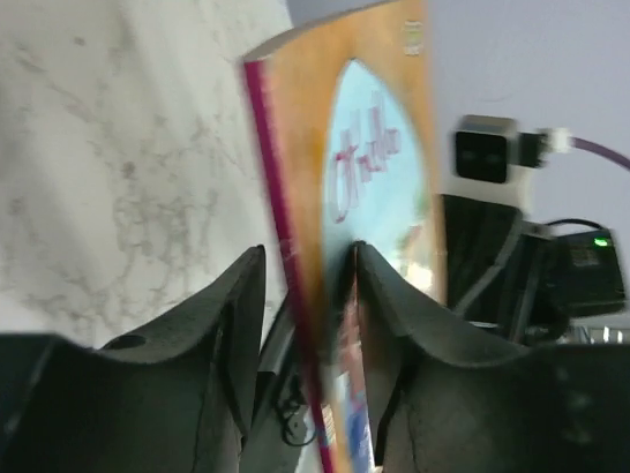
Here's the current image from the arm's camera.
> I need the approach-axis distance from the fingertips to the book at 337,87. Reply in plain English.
Along the tool axis, the book at 337,87 sits beyond the tool tip by 25 millimeters.
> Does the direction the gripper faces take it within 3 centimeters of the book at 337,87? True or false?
False.
